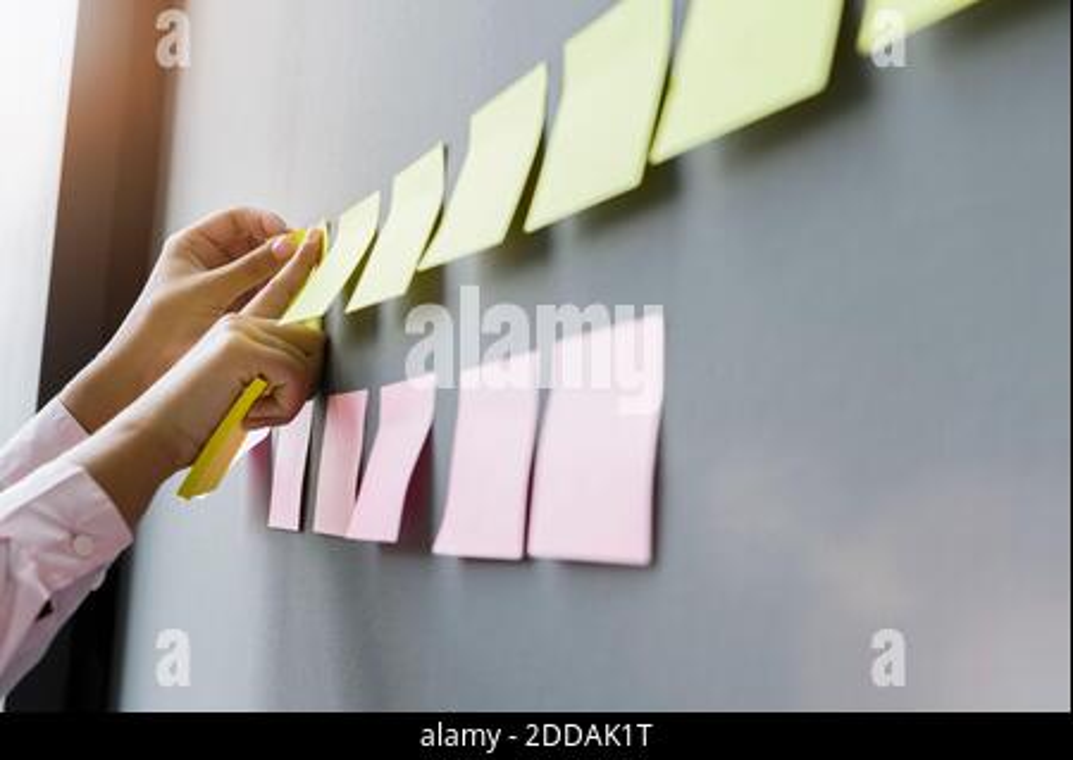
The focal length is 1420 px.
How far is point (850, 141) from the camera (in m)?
0.39
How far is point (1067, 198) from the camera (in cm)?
35.0
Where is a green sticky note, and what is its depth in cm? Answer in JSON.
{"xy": [492, 170], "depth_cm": 51.7}
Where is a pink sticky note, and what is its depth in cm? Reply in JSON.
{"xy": [599, 449], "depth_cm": 45.0}
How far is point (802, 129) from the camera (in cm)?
40.2
